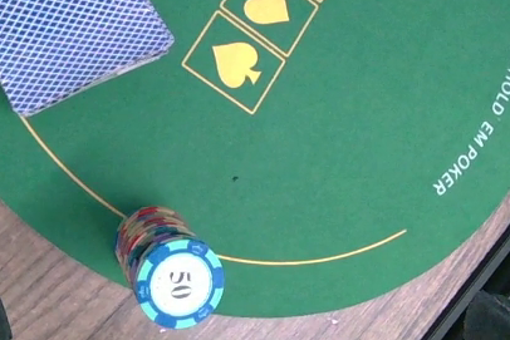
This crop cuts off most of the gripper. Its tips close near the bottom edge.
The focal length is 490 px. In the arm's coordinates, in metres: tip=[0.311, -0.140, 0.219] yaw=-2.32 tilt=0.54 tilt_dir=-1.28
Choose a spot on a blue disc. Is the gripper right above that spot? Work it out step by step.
Blue disc: pixel (180, 276)
Going straight down, the gripper lands at: (147, 226)
Error right in the picture ≈ 0.011 m
Error up in the picture ≈ -0.020 m
Picture right, in the arm's axes = (cos(yaw), sin(yaw)) = (cos(-2.32), sin(-2.32)) = (-0.681, -0.732)
Picture up, in the arm's axes = (-sin(yaw), cos(yaw)) = (0.732, -0.681)
Move = error right × picture right + error up × picture up = 0.011 × (-0.681, -0.732) + (-0.020) × (0.732, -0.681) = (-0.022, 0.006) m
Target = tip + move = (0.311, -0.140) + (-0.022, 0.006) = (0.289, -0.134) m
Distance to move = √((-0.022)² + 0.006²) = 0.023 m
Lined up (within 0.02 m)? 0.023 ≥ 0.02, so no
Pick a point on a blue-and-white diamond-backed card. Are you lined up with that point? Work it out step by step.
Blue-and-white diamond-backed card: pixel (73, 28)
Going straight down, the gripper lands at: (147, 226)
Error right in the picture ≈ -0.035 m
Error up in the picture ≈ 0.102 m
Picture right, in the arm's axes = (cos(yaw), sin(yaw)) = (cos(-2.32), sin(-2.32)) = (-0.681, -0.732)
Picture up, in the arm's axes = (-sin(yaw), cos(yaw)) = (0.732, -0.681)
Move = error right × picture right + error up × picture up = -0.035 × (-0.681, -0.732) + 0.102 × (0.732, -0.681) = (0.098, -0.044) m
Target = tip + move = (0.311, -0.140) + (0.098, -0.044) = (0.409, -0.184) m
Distance to move = √(0.098² + (-0.044)²) = 0.107 m
Lined up (within 0.02 m)? 0.107 ≥ 0.02, so no
